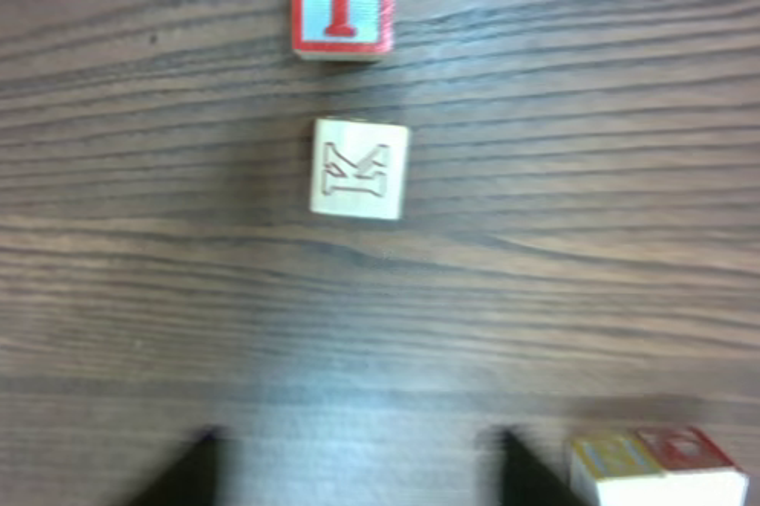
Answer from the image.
### the small cube at (358,147) how wide
Reply in plain English.
roughly 1.2 inches

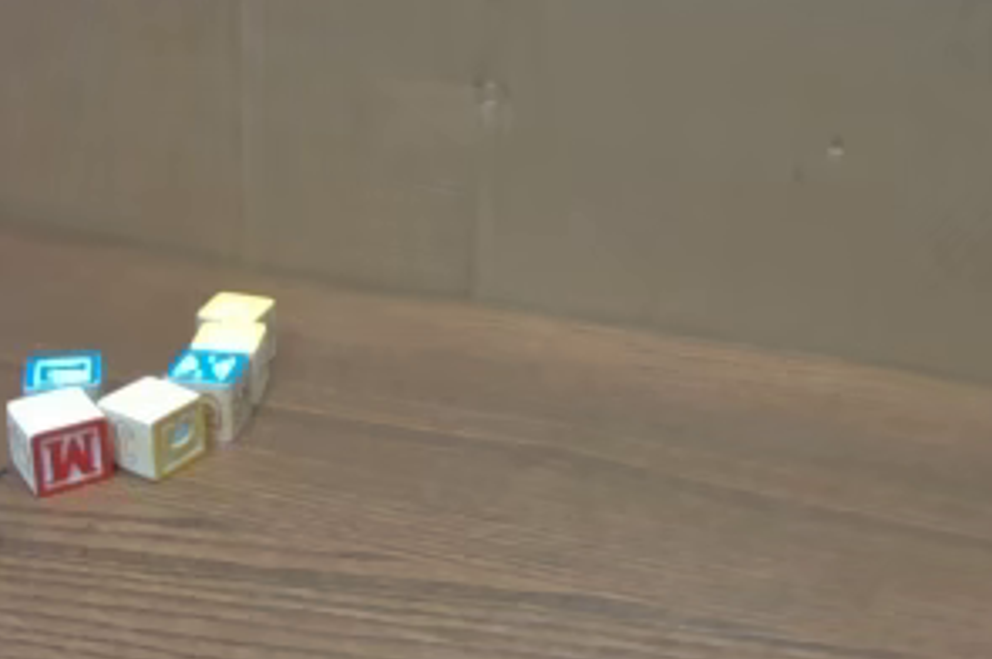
### the yellow-faced cube at (156,411) how wide
Reply in plain English.
roughly 1.5 inches

